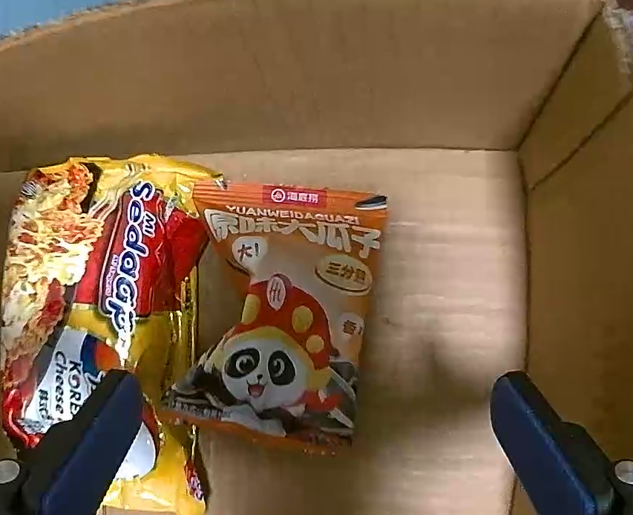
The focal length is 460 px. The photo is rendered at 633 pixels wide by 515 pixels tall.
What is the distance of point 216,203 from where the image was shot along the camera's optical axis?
17.7cm

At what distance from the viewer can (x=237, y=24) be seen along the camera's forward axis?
0.12 m

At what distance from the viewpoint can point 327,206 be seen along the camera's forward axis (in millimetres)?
182

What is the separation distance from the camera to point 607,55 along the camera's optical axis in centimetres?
9.8

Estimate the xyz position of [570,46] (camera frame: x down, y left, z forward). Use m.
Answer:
(-0.065, -0.079, 0.115)

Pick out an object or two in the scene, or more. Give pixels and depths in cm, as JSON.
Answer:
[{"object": "orange panda snack bag", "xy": [297, 316], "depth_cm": 17.1}, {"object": "yellow-red Sedaap noodle pack", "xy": [96, 308], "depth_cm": 17.1}, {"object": "open cardboard box", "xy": [601, 160], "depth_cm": 11.4}]

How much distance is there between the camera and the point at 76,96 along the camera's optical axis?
0.519 feet

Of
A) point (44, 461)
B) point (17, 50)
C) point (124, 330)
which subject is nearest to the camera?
point (44, 461)

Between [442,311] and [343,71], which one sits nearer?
[343,71]

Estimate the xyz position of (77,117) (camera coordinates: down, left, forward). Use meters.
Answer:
(-0.060, 0.104, 0.173)

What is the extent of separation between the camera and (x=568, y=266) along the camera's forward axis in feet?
0.46

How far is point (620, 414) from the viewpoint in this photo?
102 mm

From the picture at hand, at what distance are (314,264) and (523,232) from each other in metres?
0.09

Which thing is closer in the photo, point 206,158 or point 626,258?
point 626,258

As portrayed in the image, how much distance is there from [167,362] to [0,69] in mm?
140

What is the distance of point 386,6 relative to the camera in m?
0.11

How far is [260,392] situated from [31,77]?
151 mm

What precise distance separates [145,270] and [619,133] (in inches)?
6.81
